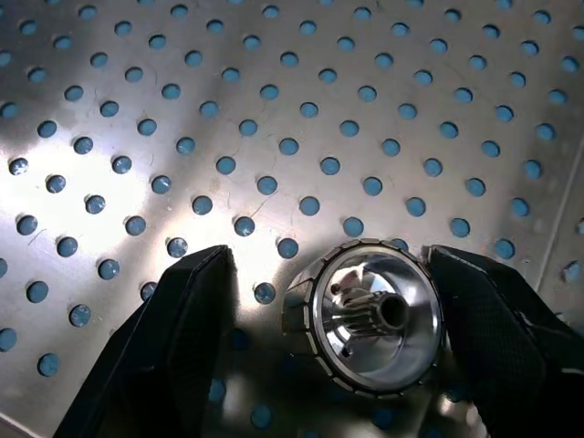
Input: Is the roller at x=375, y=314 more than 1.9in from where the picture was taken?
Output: Yes
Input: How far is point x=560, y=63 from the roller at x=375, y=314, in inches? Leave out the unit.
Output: 4.8
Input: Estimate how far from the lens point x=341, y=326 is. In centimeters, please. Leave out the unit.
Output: 8.6
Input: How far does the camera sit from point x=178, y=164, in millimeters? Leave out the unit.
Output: 114
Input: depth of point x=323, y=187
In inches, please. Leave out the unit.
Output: 4.5
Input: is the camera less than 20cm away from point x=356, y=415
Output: Yes
